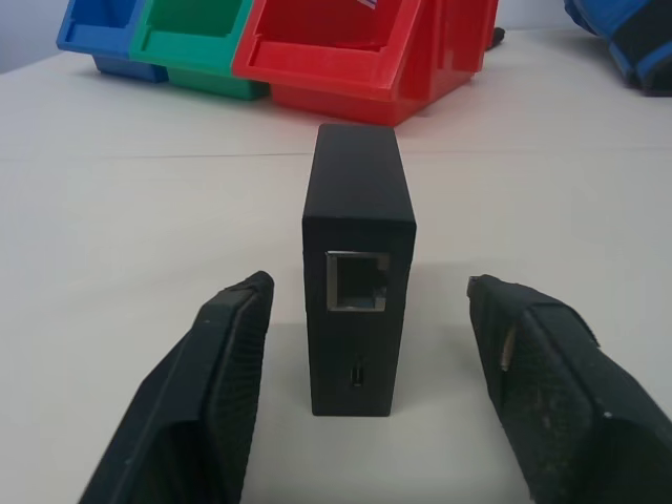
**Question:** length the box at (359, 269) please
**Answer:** around 3.2in

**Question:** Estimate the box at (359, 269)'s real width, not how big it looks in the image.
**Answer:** around 0.8in

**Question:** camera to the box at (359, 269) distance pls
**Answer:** around 3.2in

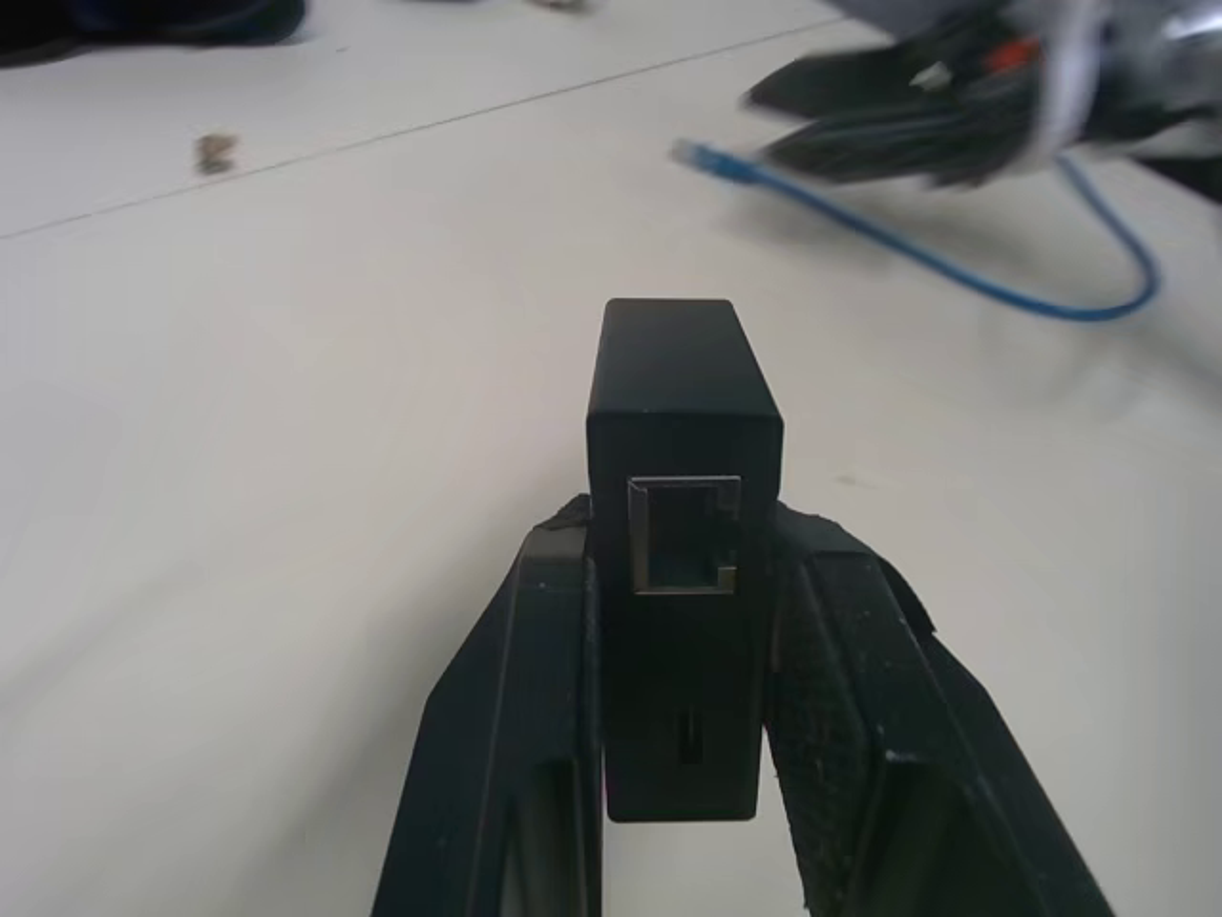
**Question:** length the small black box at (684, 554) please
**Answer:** around 2.8in

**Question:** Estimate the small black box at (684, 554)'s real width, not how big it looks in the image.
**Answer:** around 0.7in

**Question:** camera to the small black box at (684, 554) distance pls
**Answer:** around 3.1in

